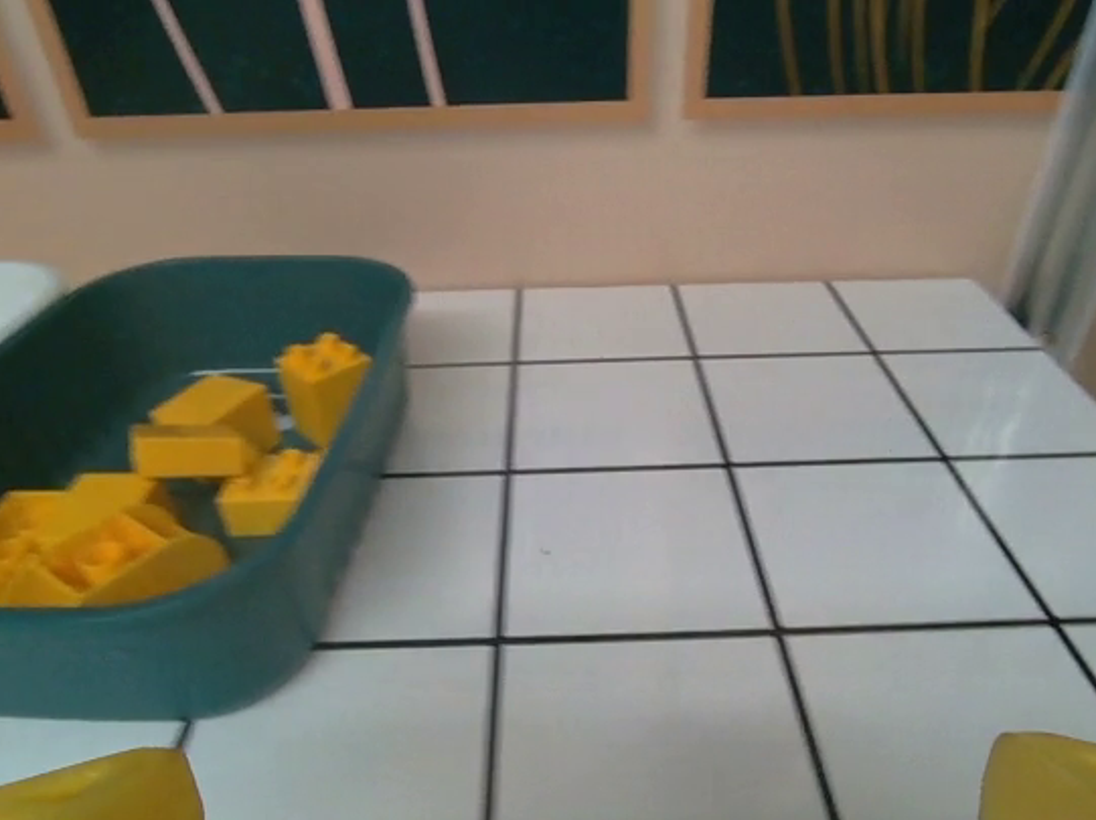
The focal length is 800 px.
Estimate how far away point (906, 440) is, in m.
0.377
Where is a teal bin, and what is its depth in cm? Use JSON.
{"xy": [43, 412], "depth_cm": 34.3}
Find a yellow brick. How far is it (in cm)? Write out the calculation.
Pixel: (321, 371)
Endpoints: (294, 420), (338, 338)
Apparent size = √((338 − 294)² + (420 − 338)²) = 93 px
Physical size ≈ 4.4 cm
Depth = focal length × physical size ÷ apparent size = 800 × 4.4 ÷ 93 = 37.8 cm
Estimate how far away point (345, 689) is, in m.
0.268
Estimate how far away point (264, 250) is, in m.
0.497
